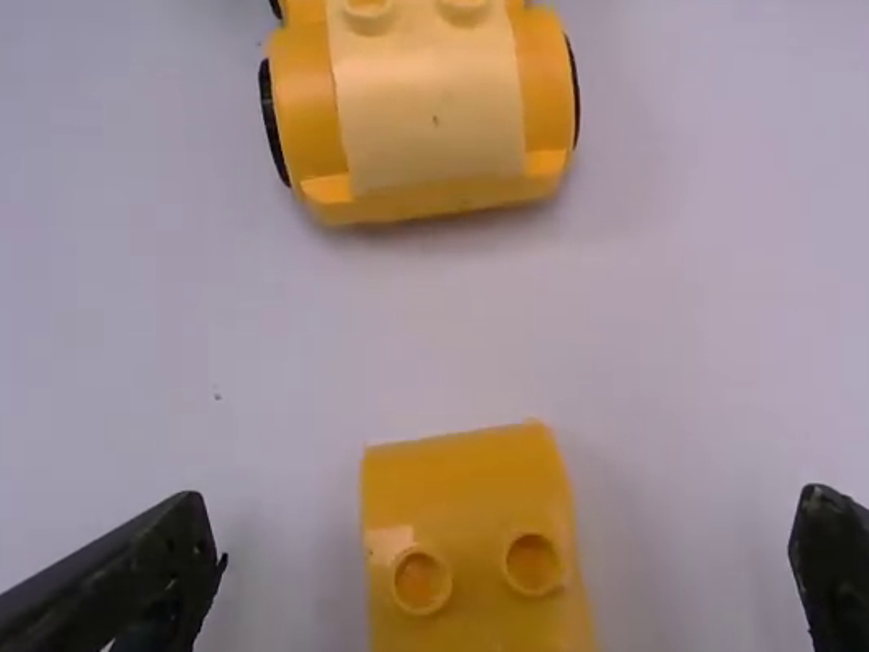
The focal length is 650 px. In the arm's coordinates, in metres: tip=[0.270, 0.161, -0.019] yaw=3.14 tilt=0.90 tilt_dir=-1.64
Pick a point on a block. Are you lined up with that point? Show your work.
Block: at (472, 529)
Going straight down, the gripper lands at: (504, 526)
Gap right in the picture ≈ -0.005 m
Gap up in the picture ≈ 0.000 m
Picture right, in the arm's axes = (cos(yaw), sin(yaw)) = (cos(3.14), sin(3.14)) = (-1.000, 0.002)
Picture up, in the arm's axes = (-sin(yaw), cos(yaw)) = (-0.002, -1.000)
Move = gap right × picture right + gap up × picture up = -0.005 × (-1.000, 0.002) + 0.000 × (-0.002, -1.000) = (0.005, 0.000) m
Target = tip + move = (0.270, 0.161) + (0.005, 0.000) = (0.275, 0.161) m
Length of the move = √(0.005² + 0.000²) = 0.005 m
Lined up (within 0.02 m)? 0.005 < 0.02, so yes
